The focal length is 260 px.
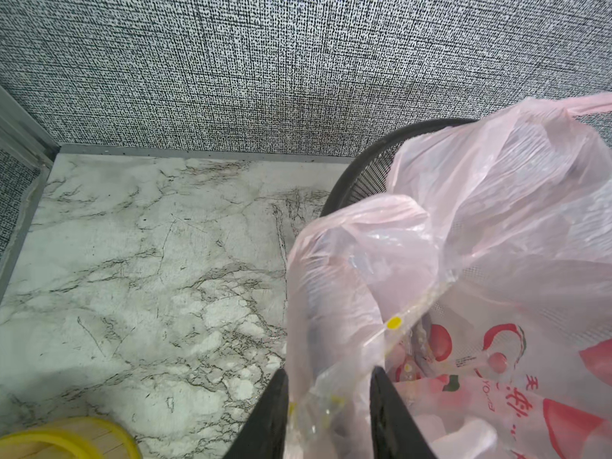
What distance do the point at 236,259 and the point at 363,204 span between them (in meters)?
0.298

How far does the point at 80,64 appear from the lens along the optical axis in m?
0.360

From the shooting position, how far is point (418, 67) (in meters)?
0.377

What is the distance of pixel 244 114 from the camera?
42.8 centimetres

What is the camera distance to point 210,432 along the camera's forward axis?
0.982 feet

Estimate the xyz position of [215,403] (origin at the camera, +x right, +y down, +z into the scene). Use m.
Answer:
(-0.106, 0.193, 0.310)

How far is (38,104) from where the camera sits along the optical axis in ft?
1.313

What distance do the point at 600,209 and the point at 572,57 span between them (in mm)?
390

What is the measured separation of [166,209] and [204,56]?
0.206m

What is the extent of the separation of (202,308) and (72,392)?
150mm

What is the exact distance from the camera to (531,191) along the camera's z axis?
0.167 metres

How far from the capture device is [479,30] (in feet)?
1.102

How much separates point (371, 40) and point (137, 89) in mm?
334

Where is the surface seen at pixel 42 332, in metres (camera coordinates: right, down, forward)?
(-0.306, 0.113, 0.324)

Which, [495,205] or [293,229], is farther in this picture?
[293,229]

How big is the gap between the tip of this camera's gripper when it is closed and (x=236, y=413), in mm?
277

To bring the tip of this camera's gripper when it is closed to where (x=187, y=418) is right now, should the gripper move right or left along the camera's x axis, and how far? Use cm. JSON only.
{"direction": "left", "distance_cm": 14.2}

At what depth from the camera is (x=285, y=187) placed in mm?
439

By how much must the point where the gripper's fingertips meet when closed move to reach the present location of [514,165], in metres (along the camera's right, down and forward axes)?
(0.131, -0.092, 0.066)

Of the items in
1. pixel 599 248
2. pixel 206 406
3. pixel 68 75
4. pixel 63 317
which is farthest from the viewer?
pixel 68 75

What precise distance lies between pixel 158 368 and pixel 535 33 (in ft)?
2.120

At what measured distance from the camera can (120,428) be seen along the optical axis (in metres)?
0.291

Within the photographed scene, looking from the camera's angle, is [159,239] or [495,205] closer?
[495,205]

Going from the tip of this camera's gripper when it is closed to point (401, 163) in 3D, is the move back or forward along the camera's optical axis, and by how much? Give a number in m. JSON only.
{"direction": "forward", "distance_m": 0.045}

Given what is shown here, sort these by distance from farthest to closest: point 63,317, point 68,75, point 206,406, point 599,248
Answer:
point 68,75, point 63,317, point 206,406, point 599,248

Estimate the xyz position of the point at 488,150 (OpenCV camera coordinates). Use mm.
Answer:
(106, -43, 141)

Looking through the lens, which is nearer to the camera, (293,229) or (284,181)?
(293,229)
